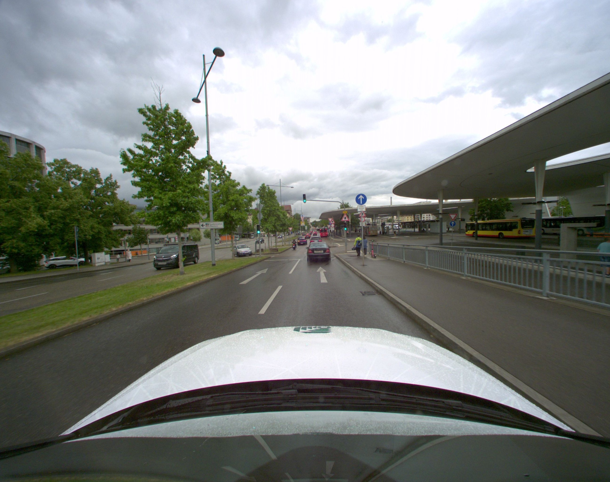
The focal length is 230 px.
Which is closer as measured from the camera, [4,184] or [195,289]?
[195,289]

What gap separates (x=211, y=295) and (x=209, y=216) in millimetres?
13108

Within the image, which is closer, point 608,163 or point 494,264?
point 494,264

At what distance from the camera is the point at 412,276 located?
26.2ft

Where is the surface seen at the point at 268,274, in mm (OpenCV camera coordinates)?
(-1950, 1614, 10865)

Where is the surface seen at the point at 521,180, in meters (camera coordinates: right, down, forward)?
(21.57, -5.94, 23.23)

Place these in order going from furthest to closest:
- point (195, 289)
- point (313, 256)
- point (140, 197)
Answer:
point (313, 256)
point (140, 197)
point (195, 289)

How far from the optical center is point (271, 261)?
17.3 meters

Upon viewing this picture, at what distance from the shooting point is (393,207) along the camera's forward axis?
185 feet

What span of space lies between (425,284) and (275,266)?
878 cm

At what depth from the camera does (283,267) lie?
43.6ft

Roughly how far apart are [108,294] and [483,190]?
3625 cm

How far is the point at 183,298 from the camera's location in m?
6.36

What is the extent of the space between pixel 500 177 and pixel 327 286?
23368 millimetres

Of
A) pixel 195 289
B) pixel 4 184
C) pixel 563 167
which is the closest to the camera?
pixel 195 289

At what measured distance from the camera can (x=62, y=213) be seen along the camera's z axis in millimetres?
19452

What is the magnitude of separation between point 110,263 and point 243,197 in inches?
859

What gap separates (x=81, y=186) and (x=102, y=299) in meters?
28.0

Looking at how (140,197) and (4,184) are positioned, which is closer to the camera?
(140,197)

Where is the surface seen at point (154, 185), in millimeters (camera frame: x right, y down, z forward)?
(-6812, -2363, 10026)

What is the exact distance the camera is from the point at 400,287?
20.9 feet

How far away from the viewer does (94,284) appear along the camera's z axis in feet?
39.2

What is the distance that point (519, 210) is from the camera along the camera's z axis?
168 feet
